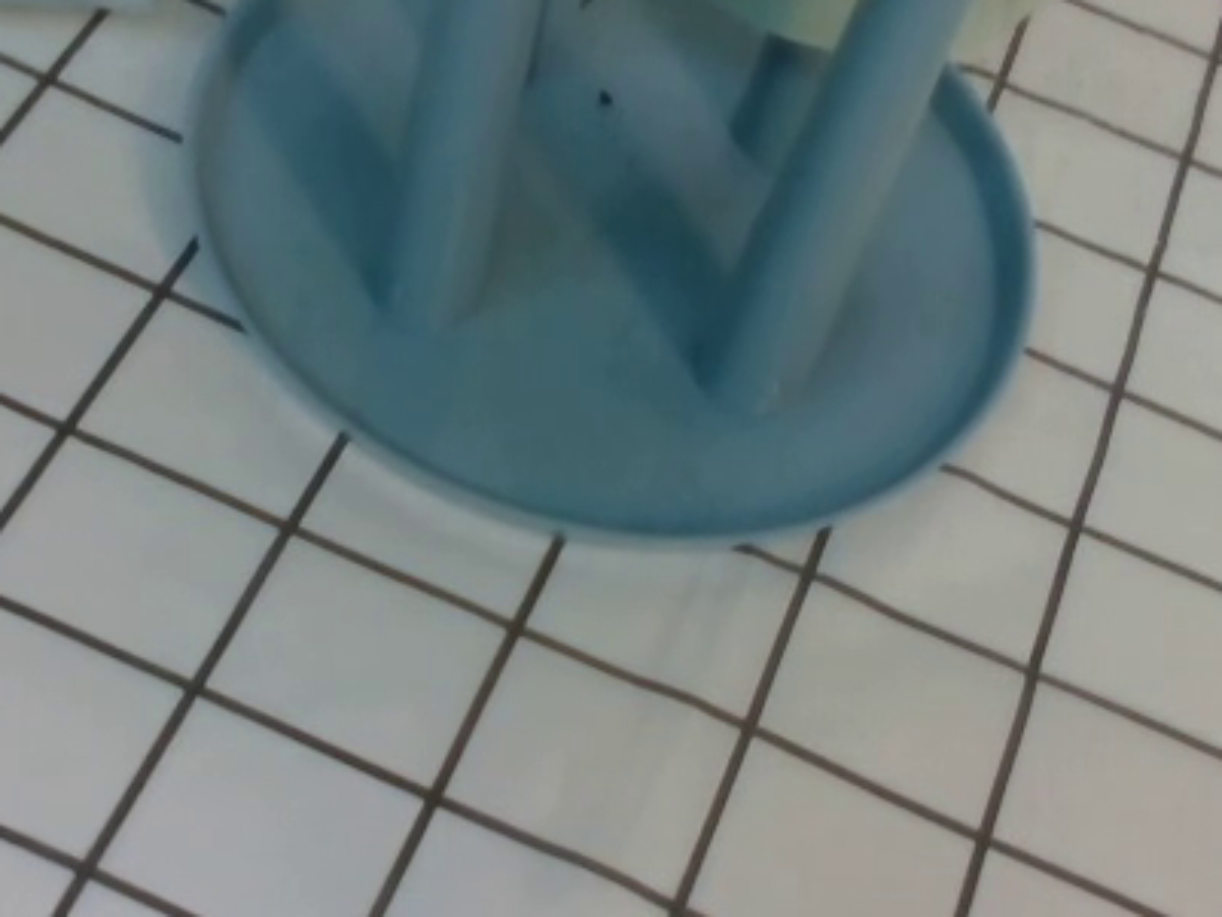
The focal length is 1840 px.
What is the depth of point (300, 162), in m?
0.405
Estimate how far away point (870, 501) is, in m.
0.374
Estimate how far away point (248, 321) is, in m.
0.376
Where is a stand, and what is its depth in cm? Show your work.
Pixel: (422, 370)
Opposite edges: (196, 196), (1022, 196)
Apparent size = 1022 - 196 = 826 px
Real size ≈ 18.7 cm
Distance from the camera = focal length · real size / apparent size = 1840 · 18.7 / 826 = 41.7 cm
